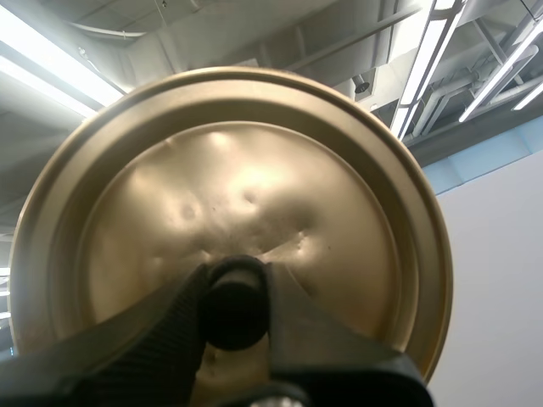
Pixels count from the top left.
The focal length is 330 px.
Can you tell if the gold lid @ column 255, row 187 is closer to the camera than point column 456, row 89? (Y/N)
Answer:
Y
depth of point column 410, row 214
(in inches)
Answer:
roughly 5.3 inches
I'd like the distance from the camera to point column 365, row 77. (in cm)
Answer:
roughly 332.2 centimeters
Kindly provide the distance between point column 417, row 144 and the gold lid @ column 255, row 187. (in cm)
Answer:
roughly 562.9 centimeters
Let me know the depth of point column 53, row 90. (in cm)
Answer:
roughly 130.2 centimeters
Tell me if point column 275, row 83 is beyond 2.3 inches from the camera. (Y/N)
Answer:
Y
